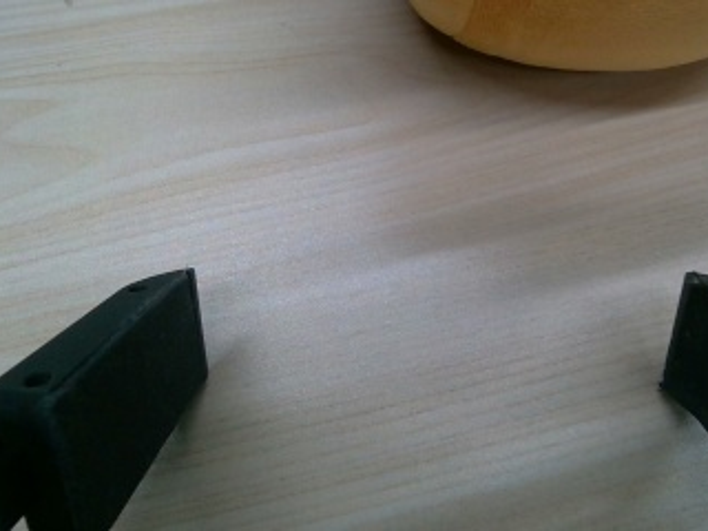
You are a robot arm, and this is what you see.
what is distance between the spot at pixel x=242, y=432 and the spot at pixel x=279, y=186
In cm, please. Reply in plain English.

A string stretched from the spot at pixel x=242, y=432 to the spot at pixel x=279, y=186 would measure 5.8 centimeters.

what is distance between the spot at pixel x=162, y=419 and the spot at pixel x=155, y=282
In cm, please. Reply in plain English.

A string stretched from the spot at pixel x=162, y=419 to the spot at pixel x=155, y=282 would measure 2.2 centimeters.

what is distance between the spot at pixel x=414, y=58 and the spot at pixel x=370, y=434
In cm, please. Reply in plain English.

A string stretched from the spot at pixel x=414, y=58 to the spot at pixel x=370, y=434 would measure 10.3 centimeters.

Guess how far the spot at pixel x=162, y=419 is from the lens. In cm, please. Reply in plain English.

Looking through the camera, the spot at pixel x=162, y=419 is about 7.7 centimeters away.

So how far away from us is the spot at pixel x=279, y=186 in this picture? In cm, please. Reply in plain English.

Looking through the camera, the spot at pixel x=279, y=186 is about 12.1 centimeters away.

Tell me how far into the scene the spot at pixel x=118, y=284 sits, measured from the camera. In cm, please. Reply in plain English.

From where the picture was taken, the spot at pixel x=118, y=284 is about 11.3 centimeters away.

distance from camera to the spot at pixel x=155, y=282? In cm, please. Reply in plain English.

The spot at pixel x=155, y=282 has a depth from the camera of 8.3 centimeters.

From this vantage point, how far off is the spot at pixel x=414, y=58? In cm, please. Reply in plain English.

The spot at pixel x=414, y=58 sits 13.7 centimeters from the camera.

